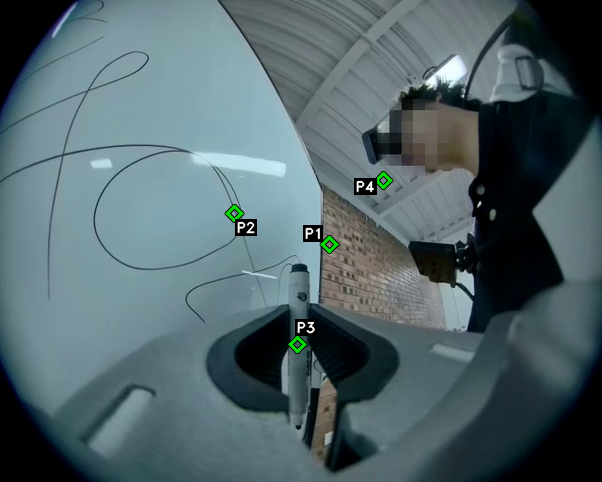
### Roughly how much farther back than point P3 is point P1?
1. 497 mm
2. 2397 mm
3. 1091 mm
3

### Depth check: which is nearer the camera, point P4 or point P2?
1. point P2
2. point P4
1

